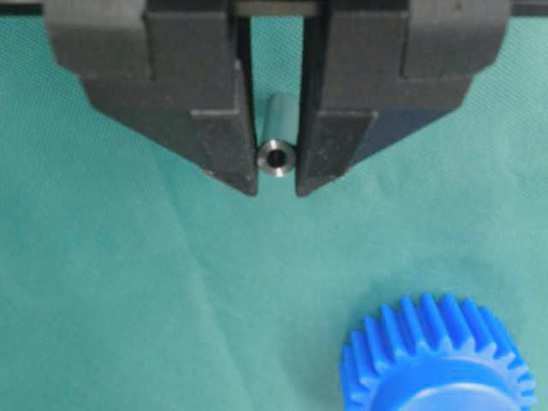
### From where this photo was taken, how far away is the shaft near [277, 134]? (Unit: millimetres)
Looks like 145 mm.

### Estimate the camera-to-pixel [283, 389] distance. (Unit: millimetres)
That's 267 mm.

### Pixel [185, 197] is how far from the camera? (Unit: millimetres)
218 mm or so.

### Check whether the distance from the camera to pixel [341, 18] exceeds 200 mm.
No.

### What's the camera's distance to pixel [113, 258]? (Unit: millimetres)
Depth: 231 mm.

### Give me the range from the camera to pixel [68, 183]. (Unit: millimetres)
Somewhere near 214 mm.

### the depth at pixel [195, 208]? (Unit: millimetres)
220 mm or so.

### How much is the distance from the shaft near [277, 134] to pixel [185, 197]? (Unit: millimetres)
My estimate is 83 mm.

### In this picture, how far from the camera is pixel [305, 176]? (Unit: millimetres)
Roughly 134 mm.

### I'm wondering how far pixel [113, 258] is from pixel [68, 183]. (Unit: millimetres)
That's roughly 37 mm.

